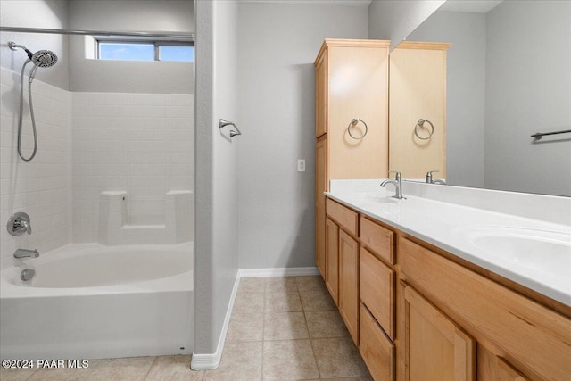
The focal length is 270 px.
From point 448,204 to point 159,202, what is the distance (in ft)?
6.82

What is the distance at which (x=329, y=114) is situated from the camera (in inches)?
82.7

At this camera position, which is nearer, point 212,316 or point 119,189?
point 212,316

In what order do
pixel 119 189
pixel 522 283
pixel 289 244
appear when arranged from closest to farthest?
pixel 522 283, pixel 119 189, pixel 289 244

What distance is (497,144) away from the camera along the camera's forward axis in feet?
3.61

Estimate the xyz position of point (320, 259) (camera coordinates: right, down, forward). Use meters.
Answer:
(0.31, 0.60, 2.32)

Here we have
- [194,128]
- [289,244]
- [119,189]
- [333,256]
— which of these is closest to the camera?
[194,128]

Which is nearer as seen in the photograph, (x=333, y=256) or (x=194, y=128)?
(x=194, y=128)

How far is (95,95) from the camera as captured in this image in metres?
2.15

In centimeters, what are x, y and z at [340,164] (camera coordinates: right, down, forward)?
(43, -20, 211)

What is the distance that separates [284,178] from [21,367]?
2.04 meters

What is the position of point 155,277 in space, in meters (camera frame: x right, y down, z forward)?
(-1.02, 0.69, 2.10)

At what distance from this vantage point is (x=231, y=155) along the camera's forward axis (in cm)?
201

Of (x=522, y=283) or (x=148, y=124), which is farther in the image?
(x=148, y=124)

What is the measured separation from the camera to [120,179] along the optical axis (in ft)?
7.19

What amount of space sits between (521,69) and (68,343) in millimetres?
2351

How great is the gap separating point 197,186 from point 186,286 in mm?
545

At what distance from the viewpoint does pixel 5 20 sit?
64.2 inches

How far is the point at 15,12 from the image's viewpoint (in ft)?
5.56

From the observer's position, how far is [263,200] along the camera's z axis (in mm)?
2545

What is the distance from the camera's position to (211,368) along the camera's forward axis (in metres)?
1.33

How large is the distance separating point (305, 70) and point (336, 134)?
84cm

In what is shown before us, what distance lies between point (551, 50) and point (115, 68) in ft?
8.70
